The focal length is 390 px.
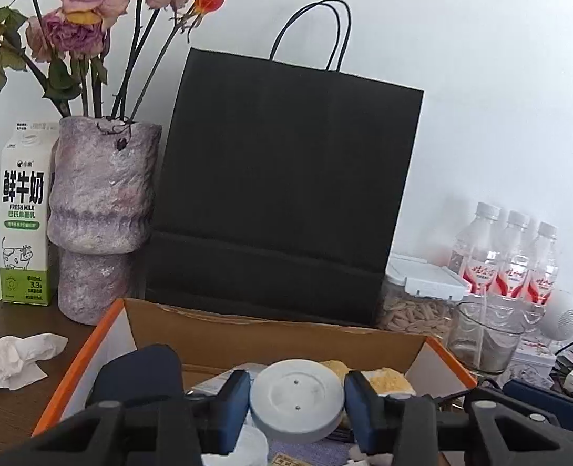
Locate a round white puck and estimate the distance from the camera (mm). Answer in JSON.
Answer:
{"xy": [296, 400], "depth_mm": 138}

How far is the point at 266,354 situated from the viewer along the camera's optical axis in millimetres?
381

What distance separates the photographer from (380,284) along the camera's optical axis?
41.5 centimetres

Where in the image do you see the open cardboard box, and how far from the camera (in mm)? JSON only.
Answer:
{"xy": [280, 338], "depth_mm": 379}

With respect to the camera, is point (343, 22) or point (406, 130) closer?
point (406, 130)

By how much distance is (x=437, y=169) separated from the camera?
514 millimetres

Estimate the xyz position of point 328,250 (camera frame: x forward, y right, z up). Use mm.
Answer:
(412, 44, -18)

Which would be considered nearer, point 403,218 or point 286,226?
point 286,226

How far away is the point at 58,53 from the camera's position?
1.154ft

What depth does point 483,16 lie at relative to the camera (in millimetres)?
468

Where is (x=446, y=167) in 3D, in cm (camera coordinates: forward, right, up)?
(51.4, 22.1, 9.6)

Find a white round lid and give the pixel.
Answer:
(236, 454)

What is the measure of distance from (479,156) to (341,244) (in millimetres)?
272

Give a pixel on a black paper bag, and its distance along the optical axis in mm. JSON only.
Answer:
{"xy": [286, 193], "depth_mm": 405}

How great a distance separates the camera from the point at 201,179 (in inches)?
15.74

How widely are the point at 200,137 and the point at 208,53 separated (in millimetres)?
92

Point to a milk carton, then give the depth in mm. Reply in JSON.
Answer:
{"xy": [24, 215], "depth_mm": 411}

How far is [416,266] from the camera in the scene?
0.482 metres

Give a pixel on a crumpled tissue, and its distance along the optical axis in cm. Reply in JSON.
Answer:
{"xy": [21, 358], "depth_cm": 29.7}

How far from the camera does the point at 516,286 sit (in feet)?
1.614

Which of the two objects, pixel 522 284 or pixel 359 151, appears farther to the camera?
pixel 522 284

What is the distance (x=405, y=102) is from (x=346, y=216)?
13.6cm

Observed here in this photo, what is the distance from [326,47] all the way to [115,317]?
40.8cm
